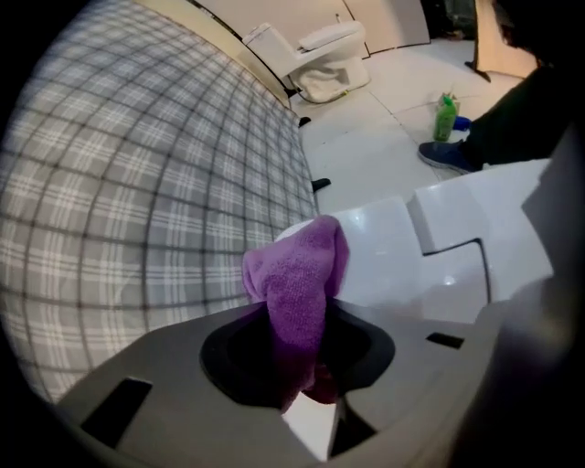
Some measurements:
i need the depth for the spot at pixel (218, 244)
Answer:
21.3 centimetres
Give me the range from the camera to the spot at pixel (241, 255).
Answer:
24.7 centimetres
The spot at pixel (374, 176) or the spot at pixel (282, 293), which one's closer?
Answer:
the spot at pixel (282, 293)
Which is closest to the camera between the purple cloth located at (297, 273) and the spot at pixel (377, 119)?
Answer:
the purple cloth located at (297, 273)
